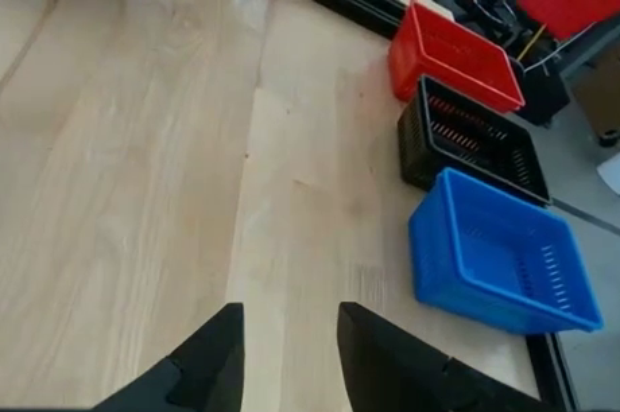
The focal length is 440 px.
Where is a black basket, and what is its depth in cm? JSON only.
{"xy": [457, 135], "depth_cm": 49.9}
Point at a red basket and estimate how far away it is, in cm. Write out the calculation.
Position in the image: (437, 42)
Endpoints: (391, 43), (523, 104)
Size in pixels = √((523 - 391)² + (104 - 43)²) = 145 px
Actual size ≈ 16.9 cm
Depth = focal length · actual size / size in pixels = 440 · 16.9 / 145 = 51.3 cm
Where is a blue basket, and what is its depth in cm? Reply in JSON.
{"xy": [496, 261], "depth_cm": 42.9}
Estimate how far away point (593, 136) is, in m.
2.904
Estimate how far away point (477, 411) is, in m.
0.056
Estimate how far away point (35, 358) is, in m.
0.235
